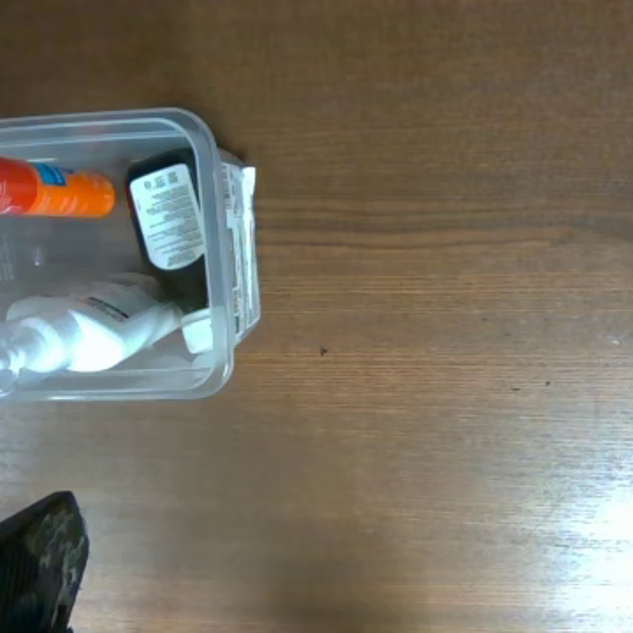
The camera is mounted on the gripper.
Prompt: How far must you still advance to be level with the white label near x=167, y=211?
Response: about 23.5 centimetres

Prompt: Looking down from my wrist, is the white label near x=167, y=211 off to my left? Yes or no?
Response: yes

